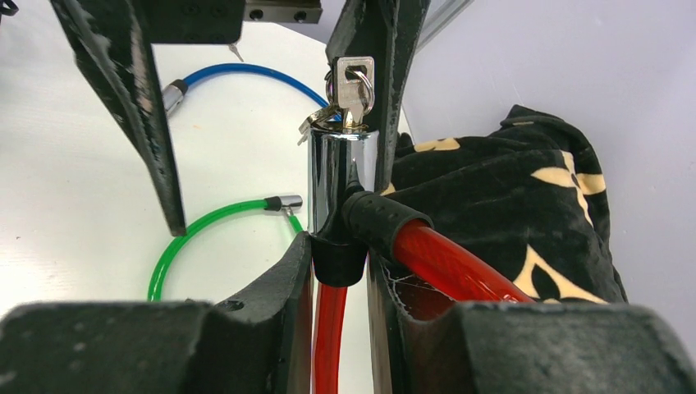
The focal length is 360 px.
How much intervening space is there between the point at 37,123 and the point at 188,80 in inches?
7.41

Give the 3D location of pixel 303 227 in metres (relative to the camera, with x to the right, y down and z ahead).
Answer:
(-0.064, 0.044, 0.530)

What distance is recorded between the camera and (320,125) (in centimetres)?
11.9

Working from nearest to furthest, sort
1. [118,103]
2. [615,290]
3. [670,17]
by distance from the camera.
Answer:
[118,103], [615,290], [670,17]

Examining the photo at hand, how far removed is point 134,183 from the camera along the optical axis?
1.332ft

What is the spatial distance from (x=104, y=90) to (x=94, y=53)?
3.9 centimetres

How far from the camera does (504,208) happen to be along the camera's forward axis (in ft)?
1.62

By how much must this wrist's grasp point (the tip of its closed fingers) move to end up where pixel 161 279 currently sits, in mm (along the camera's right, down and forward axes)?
(-194, 69, 224)

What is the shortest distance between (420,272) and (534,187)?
480 mm

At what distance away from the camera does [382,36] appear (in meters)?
0.12

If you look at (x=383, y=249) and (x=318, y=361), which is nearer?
(x=383, y=249)

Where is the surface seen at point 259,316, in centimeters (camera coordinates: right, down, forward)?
(-1.6, 2.1, 6.3)

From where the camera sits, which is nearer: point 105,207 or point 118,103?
point 118,103

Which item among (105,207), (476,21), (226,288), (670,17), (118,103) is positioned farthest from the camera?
(476,21)

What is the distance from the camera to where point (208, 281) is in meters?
0.41

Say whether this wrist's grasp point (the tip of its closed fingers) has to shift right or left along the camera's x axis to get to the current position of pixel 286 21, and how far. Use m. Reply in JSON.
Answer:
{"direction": "left", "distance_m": 0.025}

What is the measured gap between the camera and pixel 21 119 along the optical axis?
0.36 meters

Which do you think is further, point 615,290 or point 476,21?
point 476,21

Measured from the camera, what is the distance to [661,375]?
31 mm

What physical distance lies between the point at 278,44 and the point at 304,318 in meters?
0.66

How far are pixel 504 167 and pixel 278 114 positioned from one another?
0.36 meters

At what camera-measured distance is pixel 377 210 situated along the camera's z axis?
0.11 m

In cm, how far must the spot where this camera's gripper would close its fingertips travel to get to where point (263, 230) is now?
35.4

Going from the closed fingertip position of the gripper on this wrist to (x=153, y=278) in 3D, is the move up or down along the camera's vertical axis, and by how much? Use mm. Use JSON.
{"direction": "down", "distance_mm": 68}

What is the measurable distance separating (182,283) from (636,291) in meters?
0.64

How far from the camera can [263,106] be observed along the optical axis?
581mm

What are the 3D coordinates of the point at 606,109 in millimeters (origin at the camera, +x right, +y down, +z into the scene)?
(423, -144, 570)
